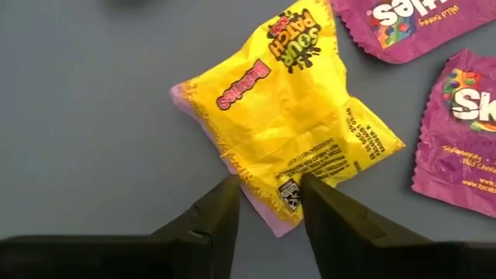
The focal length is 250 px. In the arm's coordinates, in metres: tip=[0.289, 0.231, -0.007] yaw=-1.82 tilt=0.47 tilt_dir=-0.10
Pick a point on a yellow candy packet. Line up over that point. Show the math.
Yellow candy packet: pixel (290, 128)
Where the gripper would land: (274, 183)
Error right in the image ≈ 0.006 m
Error up in the image ≈ 0.022 m
Image right, in the arm's axes = (cos(yaw), sin(yaw)) = (cos(-1.82), sin(-1.82)) = (-0.247, -0.969)
Image up, in the arm's axes = (-sin(yaw), cos(yaw)) = (0.969, -0.247)
Move = error right × image right + error up × image up = 0.006 × (-0.247, -0.969) + 0.022 × (0.969, -0.247) = (0.020, -0.011) m
Goal = tip + move = (0.289, 0.231) + (0.020, -0.011) = (0.309, 0.220) m
Distance to move = √(0.020² + (-0.011)²) = 0.023 m
Lined up before moving (within 0.02 m)? 0.023 ≥ 0.02, so no
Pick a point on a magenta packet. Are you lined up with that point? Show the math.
Magenta packet: pixel (455, 155)
Where the gripper would land: (274, 183)
Error right in the image ≈ 0.080 m
Error up in the image ≈ 0.012 m
Image right, in the arm's axes = (cos(yaw), sin(yaw)) = (cos(-1.82), sin(-1.82)) = (-0.247, -0.969)
Image up, in the arm's axes = (-sin(yaw), cos(yaw)) = (0.969, -0.247)
Move = error right × image right + error up × image up = 0.080 × (-0.247, -0.969) + 0.012 × (0.969, -0.247) = (-0.008, -0.080) m
Goal = tip + move = (0.289, 0.231) + (-0.008, -0.080) = (0.281, 0.151) m
Distance to move = √((-0.008)² + (-0.080)²) = 0.080 m
Lined up (within 0.02 m)? 0.080 ≥ 0.02, so no
